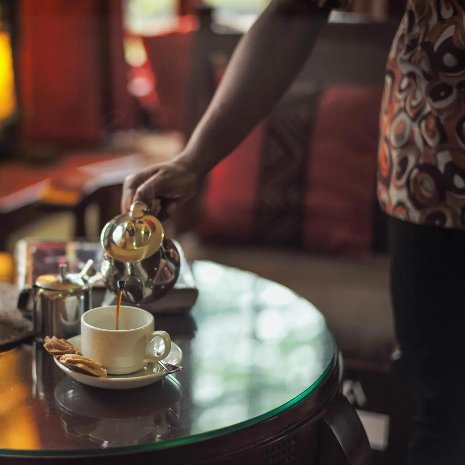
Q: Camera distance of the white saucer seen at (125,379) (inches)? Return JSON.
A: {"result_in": 53.3}
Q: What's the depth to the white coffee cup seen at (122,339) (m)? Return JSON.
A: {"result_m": 1.364}
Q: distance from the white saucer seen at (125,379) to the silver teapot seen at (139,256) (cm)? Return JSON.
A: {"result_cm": 16.5}
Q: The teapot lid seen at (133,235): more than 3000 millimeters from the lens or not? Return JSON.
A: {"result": false}
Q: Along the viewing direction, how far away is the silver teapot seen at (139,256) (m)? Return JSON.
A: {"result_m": 1.443}
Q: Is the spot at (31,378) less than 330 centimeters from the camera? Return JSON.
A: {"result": true}
